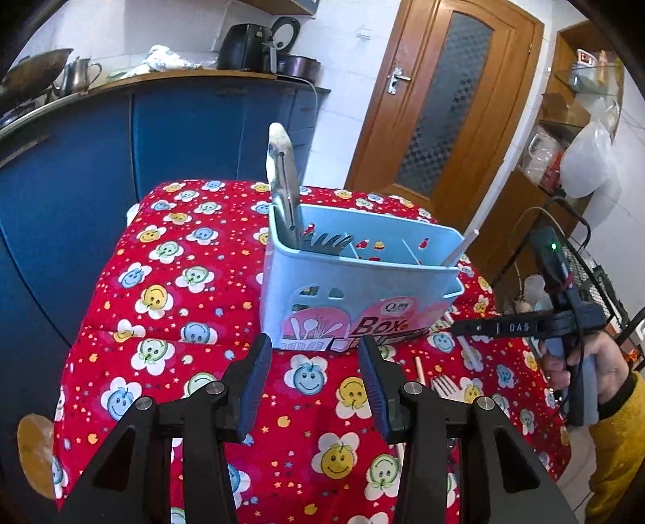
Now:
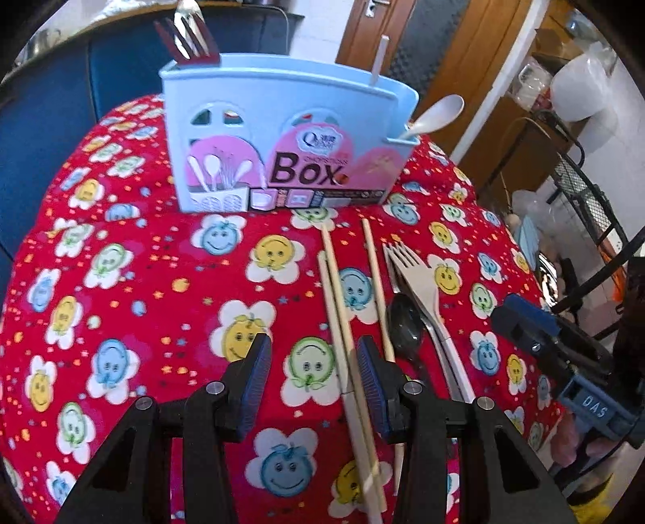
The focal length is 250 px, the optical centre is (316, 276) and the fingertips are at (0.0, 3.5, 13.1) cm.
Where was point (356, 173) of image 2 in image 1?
[413, 321]
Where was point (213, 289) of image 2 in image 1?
[310, 424]
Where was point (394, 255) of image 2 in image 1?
[438, 386]
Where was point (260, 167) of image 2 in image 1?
[348, 327]
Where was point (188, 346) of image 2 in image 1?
[294, 467]
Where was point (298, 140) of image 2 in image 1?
[381, 308]
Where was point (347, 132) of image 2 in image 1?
[416, 298]
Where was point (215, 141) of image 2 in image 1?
[319, 311]
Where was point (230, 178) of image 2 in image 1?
[321, 333]
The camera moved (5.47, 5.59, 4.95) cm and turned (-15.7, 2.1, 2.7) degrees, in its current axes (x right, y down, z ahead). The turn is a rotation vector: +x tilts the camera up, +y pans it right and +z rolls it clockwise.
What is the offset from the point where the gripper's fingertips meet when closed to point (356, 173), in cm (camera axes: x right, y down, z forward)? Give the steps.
In image 1: (413, 321)
Lens distortion: too large to triangulate
Depth by eye ≈ 17.9 cm
Right of the camera ≈ 3.0 cm
Down from the camera ≈ -7.9 cm
Offset = (right, down, depth) - fingertips = (3.0, -7.9, 17.9) - (0.0, 3.5, 13.1) = (3.0, -11.4, 4.8) cm
Between the fingers? no
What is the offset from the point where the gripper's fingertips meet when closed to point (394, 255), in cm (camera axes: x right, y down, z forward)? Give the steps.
In image 1: (438, 386)
Lens distortion: too large to triangulate
Depth by eye ≈ 17.3 cm
Right of the camera ≈ 5.6 cm
Down from the camera ≈ -1.5 cm
Offset = (right, down, depth) - fingertips = (5.6, -1.5, 17.3) - (0.0, 3.5, 13.1) = (5.6, -5.0, 4.2) cm
Between the fingers? no
